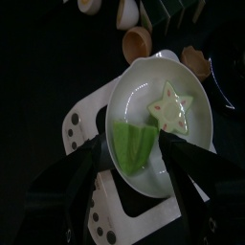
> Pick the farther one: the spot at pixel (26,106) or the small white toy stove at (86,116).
the spot at pixel (26,106)
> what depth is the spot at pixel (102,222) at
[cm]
~18.5 centimeters
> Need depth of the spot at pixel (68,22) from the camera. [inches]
~10.1 inches
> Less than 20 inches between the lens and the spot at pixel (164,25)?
yes
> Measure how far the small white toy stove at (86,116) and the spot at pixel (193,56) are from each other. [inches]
~6.3 inches
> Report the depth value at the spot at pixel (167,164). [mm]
~128 millimeters
